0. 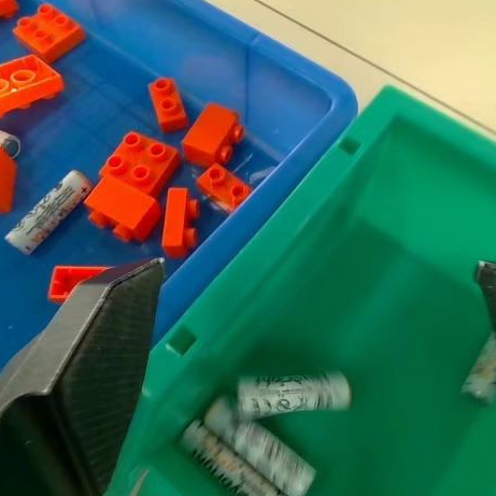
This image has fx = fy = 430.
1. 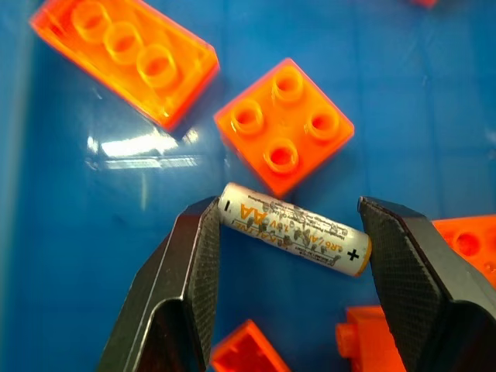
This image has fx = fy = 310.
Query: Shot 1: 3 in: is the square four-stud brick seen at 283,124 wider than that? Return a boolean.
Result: False
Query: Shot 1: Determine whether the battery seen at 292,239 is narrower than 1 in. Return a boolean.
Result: True
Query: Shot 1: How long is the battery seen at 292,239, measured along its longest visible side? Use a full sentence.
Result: The real-world length of the battery seen at 292,239 comes to approximately 2 in.
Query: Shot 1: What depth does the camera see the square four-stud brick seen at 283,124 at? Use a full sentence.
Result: The range from the camera to the square four-stud brick seen at 283,124 is 4 in.
